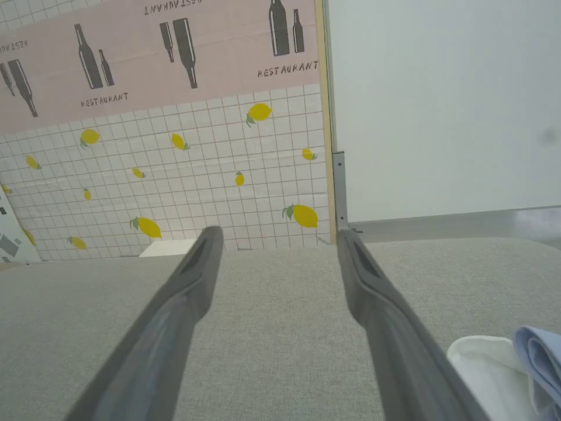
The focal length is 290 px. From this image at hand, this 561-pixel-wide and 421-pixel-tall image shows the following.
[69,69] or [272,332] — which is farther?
[69,69]

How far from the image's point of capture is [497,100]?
37.83 inches

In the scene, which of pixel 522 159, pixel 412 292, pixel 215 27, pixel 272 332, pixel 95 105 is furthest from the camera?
pixel 522 159

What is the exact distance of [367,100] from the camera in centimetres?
99.9

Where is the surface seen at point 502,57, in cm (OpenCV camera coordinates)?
(70.3, -48.5, 91.2)

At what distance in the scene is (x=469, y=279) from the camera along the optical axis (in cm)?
36.5

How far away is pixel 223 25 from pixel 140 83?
12.36 inches

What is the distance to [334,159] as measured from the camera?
102.1cm

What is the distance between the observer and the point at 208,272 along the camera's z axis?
0.300 ft

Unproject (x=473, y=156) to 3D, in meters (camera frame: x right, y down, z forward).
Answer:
(0.683, -0.190, 1.038)

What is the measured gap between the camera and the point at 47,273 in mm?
523

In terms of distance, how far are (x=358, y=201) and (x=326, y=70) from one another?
0.516 m

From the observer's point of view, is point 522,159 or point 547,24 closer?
point 547,24

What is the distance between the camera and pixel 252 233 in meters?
1.048

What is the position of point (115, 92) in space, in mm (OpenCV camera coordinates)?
(-526, -378, 893)

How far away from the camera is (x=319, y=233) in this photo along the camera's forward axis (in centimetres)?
101.9

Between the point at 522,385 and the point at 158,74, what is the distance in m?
1.019

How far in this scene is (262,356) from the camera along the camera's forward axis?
287 millimetres

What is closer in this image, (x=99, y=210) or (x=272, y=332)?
(x=272, y=332)

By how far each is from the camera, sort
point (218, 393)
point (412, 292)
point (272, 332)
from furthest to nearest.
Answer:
point (412, 292) → point (272, 332) → point (218, 393)

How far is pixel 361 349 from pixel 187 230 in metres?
0.899

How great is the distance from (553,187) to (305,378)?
4.173 feet

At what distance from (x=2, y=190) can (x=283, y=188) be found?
1.138m
